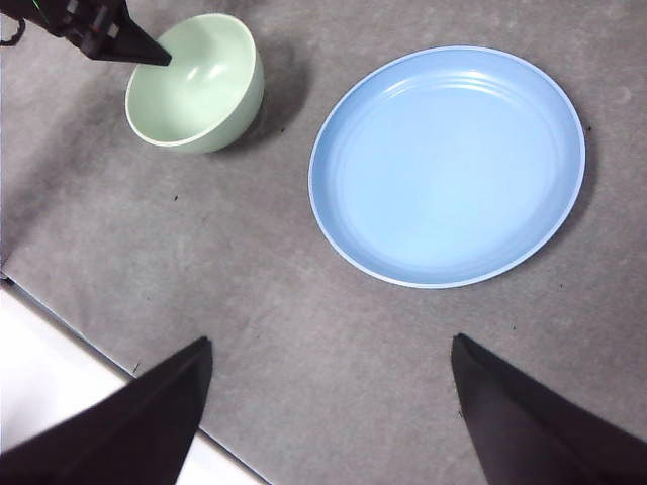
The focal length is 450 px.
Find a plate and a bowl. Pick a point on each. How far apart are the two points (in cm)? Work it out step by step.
Plate: at (447, 167), depth ~ 35.8 cm
Bowl: at (197, 86), depth ~ 45.4 cm
Difference in the image plane ~ 24.3 cm
Depth difference = 45.4 - 35.8 = 9.6 cm
Straight-line distance = sqrt(difference in the image plane**2 + depth difference**2) = sqrt(24.3**2 + 9.6**2) = 26.1 cm
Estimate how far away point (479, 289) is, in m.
0.324
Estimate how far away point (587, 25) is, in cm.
36.5
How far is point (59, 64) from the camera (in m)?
0.570
